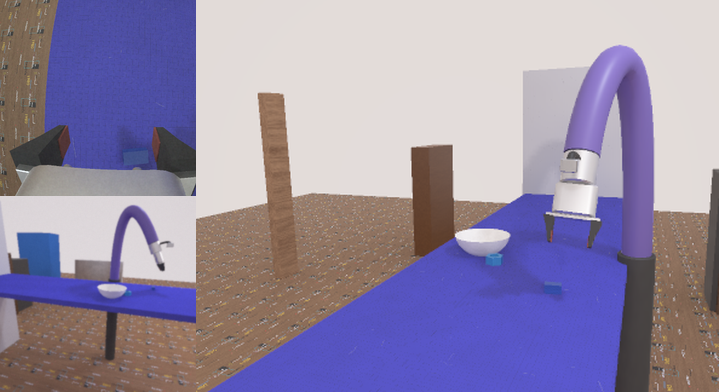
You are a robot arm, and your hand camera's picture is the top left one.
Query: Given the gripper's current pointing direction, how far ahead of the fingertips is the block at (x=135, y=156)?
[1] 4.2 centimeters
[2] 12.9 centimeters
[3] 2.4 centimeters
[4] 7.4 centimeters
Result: [4] 7.4 centimeters
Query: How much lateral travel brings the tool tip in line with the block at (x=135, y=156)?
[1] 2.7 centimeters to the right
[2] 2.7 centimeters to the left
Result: [1] 2.7 centimeters to the right
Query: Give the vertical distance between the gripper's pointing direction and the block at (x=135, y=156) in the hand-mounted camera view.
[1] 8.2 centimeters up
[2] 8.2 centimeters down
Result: [2] 8.2 centimeters down
